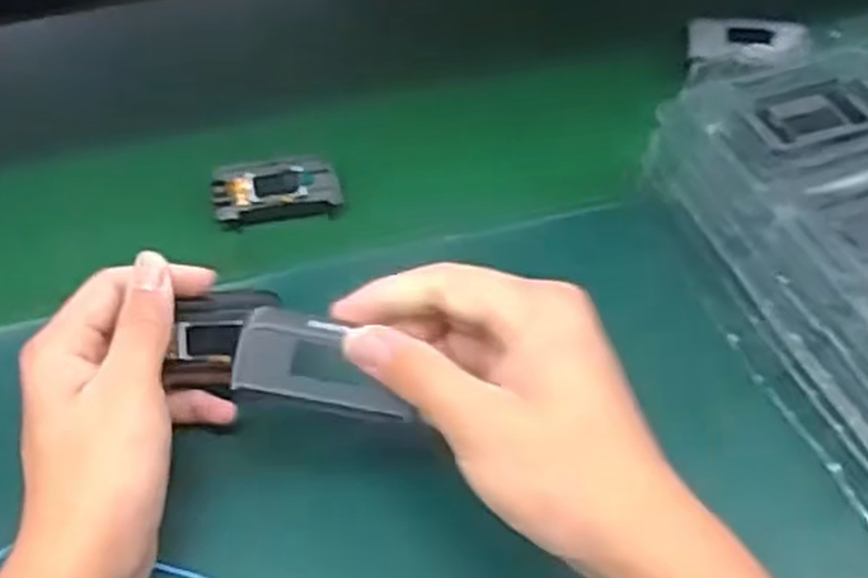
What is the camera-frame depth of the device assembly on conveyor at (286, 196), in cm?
53.7
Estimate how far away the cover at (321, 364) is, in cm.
38.5
